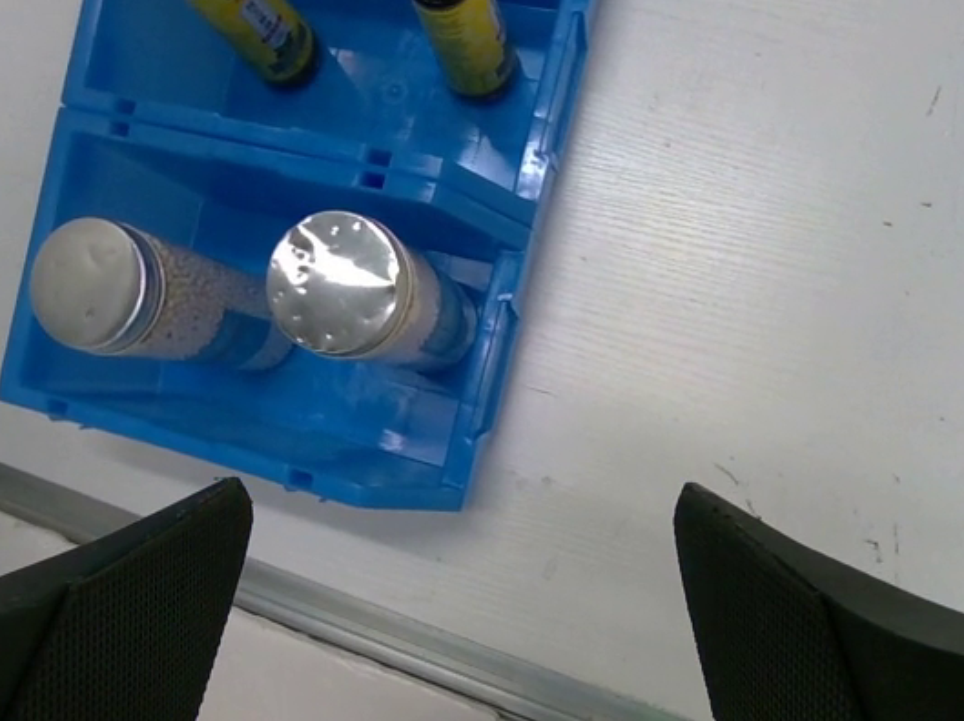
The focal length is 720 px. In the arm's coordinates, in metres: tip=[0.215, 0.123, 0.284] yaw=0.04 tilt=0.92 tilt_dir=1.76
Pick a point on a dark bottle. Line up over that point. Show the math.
Dark bottle: at (456, 2)
Going straight down, the gripper lands at: (571, 453)
Gap right in the image ≈ -0.044 m
Gap up in the image ≈ 0.210 m
Image right, in the arm's axes = (cos(yaw), sin(yaw)) = (cos(0.04), sin(0.04)) = (0.999, 0.040)
Image up, in the arm's axes = (-sin(yaw), cos(yaw)) = (-0.040, 0.999)
Move = gap right × image right + gap up × image up = -0.044 × (0.999, 0.040) + 0.210 × (-0.040, 0.999) = (-0.052, 0.208) m
Target = tip + move = (0.215, 0.123) + (-0.052, 0.208) = (0.163, 0.331) m
Length of the move = √((-0.052)² + 0.208²) = 0.214 m
Lined up before moving (within 0.02 m)? 0.214 ≥ 0.02, so no
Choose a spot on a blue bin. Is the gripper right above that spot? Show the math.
Blue bin: at (175, 144)
Going straight down, the gripper lands at: (571, 453)
Gap right in the image ≈ -0.181 m
Gap up in the image ≈ 0.150 m
Image right, in the arm's axes = (cos(yaw), sin(yaw)) = (cos(0.04), sin(0.04)) = (0.999, 0.040)
Image up, in the arm's axes = (-sin(yaw), cos(yaw)) = (-0.040, 0.999)
Move = gap right × image right + gap up × image up = -0.181 × (0.999, 0.040) + 0.150 × (-0.040, 0.999) = (-0.187, 0.143) m
Target = tip + move = (0.215, 0.123) + (-0.187, 0.143) = (0.028, 0.266) m
Length of the move = √((-0.187)² + 0.143²) = 0.235 m
Lined up (within 0.02 m)? 0.235 ≥ 0.02, so no
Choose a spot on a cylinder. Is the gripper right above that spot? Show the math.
Cylinder: at (115, 290)
Going straight down, the gripper lands at: (571, 453)
Gap right in the image ≈ -0.179 m
Gap up in the image ≈ 0.071 m
Image right, in the arm's axes = (cos(yaw), sin(yaw)) = (cos(0.04), sin(0.04)) = (0.999, 0.040)
Image up, in the arm's axes = (-sin(yaw), cos(yaw)) = (-0.040, 0.999)
Move = gap right × image right + gap up × image up = -0.179 × (0.999, 0.040) + 0.071 × (-0.040, 0.999) = (-0.182, 0.064) m
Target = tip + move = (0.215, 0.123) + (-0.182, 0.064) = (0.033, 0.187) m
Length of the move = √((-0.182)² + 0.064²) = 0.193 m
Lined up (within 0.02 m)? 0.193 ≥ 0.02, so no
